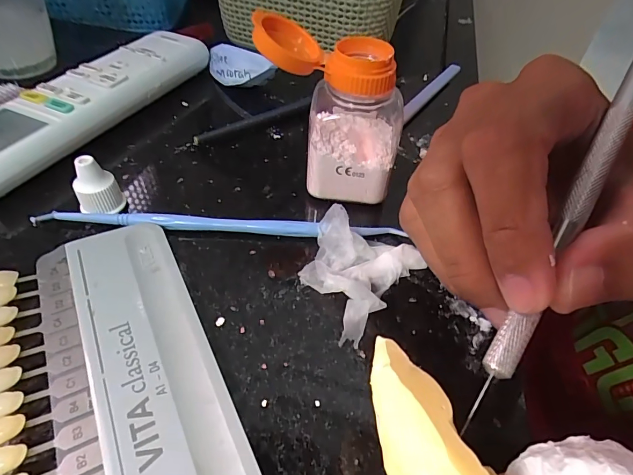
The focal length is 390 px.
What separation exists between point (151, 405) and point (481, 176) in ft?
0.391

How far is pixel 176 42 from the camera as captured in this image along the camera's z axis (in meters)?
0.275

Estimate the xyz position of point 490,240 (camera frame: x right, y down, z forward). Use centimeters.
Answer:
(4.7, 0.1, 10.6)

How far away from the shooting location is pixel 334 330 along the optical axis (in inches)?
5.91

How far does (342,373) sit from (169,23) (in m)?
0.386

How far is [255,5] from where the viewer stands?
34.0cm

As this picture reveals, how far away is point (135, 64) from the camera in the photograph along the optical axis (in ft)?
0.810

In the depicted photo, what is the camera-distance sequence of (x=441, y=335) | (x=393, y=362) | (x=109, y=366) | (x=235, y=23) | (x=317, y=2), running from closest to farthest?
1. (x=393, y=362)
2. (x=109, y=366)
3. (x=441, y=335)
4. (x=317, y=2)
5. (x=235, y=23)

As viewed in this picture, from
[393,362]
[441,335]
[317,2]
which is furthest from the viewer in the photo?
[317,2]

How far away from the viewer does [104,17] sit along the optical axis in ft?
1.210

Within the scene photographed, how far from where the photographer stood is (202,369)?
0.131 m

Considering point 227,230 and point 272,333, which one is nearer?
point 272,333

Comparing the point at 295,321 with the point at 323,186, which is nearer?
the point at 295,321

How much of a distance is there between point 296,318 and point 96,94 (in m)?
0.173

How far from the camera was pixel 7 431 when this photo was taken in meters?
0.112

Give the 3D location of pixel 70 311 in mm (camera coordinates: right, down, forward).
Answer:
(-90, 27, 144)

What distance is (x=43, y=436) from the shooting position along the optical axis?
4.56 inches

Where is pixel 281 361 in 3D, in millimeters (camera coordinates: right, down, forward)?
(-13, 45, 141)

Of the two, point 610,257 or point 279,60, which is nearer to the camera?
point 610,257

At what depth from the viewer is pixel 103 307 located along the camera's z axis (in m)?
0.144

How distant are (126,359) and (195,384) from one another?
2.5 centimetres

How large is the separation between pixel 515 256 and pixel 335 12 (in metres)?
0.284

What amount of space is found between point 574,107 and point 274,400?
13.1cm
